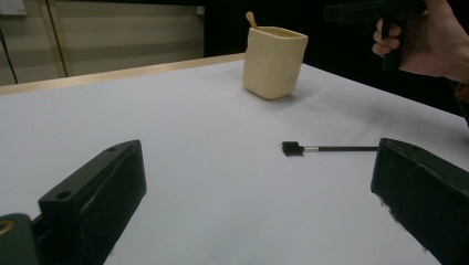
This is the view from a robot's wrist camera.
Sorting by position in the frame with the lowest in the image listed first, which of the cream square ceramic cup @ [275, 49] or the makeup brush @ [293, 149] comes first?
The makeup brush.
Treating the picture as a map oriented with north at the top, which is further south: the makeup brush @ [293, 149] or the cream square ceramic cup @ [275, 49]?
The makeup brush.
